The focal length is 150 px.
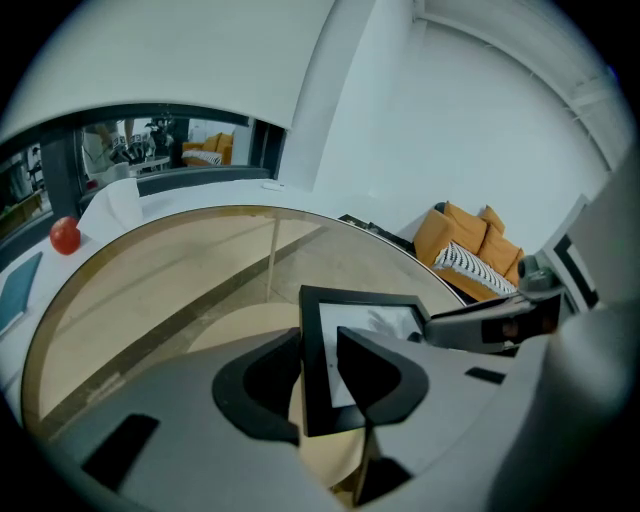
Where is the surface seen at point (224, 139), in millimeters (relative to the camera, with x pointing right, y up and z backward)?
(-1657, 2031, -1994)

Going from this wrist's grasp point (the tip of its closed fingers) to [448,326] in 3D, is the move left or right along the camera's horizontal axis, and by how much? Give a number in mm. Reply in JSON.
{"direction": "right", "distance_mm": 103}

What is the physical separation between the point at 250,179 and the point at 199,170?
25.9 cm

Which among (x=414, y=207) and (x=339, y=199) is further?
(x=414, y=207)

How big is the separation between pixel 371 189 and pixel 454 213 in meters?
0.852

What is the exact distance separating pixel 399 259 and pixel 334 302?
0.242m

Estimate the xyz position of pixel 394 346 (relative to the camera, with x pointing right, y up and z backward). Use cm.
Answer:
(3.8, -4.7, -6.6)

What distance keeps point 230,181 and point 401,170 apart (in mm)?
1491

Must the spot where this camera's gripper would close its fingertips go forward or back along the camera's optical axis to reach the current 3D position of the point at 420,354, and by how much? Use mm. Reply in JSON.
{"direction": "back", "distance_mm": 55}

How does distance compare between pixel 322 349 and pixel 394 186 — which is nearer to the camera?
pixel 322 349

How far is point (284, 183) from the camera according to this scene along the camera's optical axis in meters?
0.789

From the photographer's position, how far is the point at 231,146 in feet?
4.960

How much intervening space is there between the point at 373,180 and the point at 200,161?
252.9 cm

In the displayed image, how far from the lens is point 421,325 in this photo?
0.468 ft

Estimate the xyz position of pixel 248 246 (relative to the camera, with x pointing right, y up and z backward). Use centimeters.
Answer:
(-15.2, 1.9, -30.7)

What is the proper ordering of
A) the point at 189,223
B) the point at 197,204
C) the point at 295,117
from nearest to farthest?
the point at 189,223 → the point at 197,204 → the point at 295,117

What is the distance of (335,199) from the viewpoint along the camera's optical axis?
3.604ft

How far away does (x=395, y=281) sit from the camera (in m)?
0.311

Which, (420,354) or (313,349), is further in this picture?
(313,349)

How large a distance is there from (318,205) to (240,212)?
2.229 ft

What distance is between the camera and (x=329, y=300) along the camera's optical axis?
5.04 inches

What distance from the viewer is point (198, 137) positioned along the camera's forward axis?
2223 millimetres

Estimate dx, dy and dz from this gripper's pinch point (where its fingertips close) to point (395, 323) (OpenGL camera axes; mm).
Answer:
(72, -19, -31)

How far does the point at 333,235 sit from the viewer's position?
34.6 cm

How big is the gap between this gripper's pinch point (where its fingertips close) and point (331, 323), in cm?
0.9

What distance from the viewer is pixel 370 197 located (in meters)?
1.533

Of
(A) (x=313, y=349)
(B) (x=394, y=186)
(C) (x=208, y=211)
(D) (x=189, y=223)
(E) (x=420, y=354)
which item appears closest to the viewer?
(E) (x=420, y=354)
